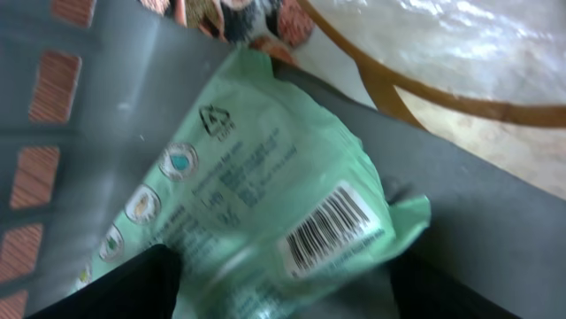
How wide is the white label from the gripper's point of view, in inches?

0.5 inches

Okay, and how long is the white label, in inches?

1.1 inches

